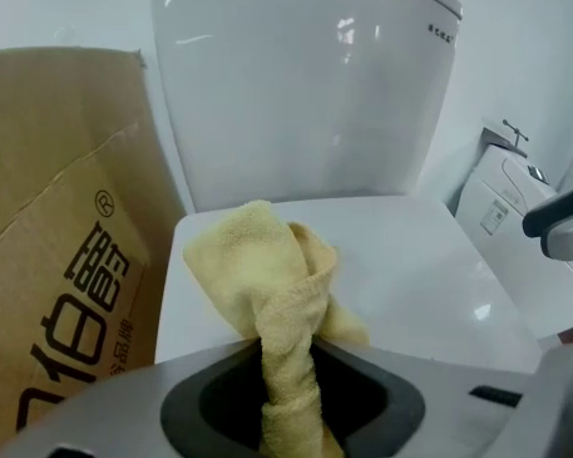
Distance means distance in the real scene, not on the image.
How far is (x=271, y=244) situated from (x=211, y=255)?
0.118 ft

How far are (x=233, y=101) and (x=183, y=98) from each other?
0.168 ft

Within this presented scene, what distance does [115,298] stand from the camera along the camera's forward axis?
0.17m

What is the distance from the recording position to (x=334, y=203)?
21.6 cm

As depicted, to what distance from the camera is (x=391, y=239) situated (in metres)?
0.19

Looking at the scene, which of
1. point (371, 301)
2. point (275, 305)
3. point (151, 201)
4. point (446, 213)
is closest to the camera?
point (275, 305)

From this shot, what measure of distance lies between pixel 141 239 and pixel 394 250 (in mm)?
342

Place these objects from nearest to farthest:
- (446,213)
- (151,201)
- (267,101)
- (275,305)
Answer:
(275,305) → (267,101) → (446,213) → (151,201)

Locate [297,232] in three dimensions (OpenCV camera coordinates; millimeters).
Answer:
(7, 2, 117)

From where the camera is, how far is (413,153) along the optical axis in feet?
0.80

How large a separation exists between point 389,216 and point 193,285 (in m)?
0.22

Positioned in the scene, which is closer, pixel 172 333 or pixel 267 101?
pixel 172 333

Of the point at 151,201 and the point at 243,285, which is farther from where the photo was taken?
the point at 151,201

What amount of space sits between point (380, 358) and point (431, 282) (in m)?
0.14

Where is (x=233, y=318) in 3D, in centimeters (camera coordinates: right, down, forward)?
(-3.2, 5.3, 10.3)

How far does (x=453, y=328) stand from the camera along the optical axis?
0.12 metres

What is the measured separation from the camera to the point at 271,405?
0.245 feet

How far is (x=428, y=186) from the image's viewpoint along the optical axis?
1.908 ft

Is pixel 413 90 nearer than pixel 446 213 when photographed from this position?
Yes

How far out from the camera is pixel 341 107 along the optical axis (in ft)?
0.63

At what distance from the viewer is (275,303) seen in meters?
0.09

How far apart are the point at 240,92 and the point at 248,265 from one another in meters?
0.17

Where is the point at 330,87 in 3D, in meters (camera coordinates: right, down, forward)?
(0.046, -0.152, 0.176)
